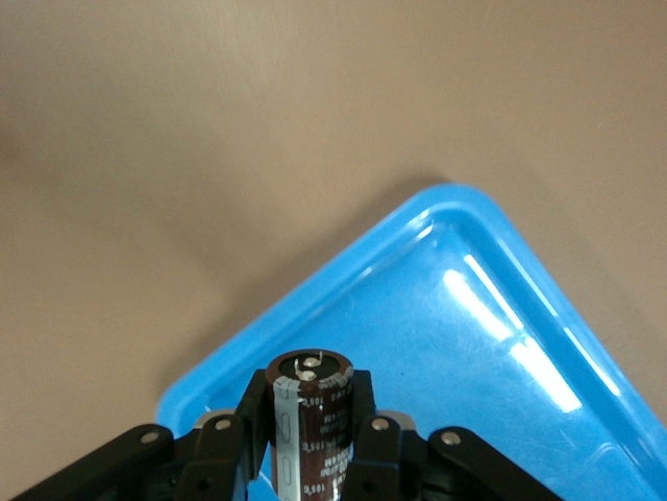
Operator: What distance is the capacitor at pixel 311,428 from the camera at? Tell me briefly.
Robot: The capacitor at pixel 311,428 sits about 0.128 metres away.
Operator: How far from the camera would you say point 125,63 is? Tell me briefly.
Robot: About 0.264 metres from the camera.
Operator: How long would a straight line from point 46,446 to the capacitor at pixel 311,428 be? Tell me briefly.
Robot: ~0.283 metres
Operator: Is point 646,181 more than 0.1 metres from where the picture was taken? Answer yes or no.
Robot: Yes
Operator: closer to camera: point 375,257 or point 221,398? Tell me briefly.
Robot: The nearer one is point 375,257.
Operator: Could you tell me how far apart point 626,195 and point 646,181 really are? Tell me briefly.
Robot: About 0.015 metres, straight-line.
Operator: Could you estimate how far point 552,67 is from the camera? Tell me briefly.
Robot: Point 552,67 sits about 0.256 metres away.
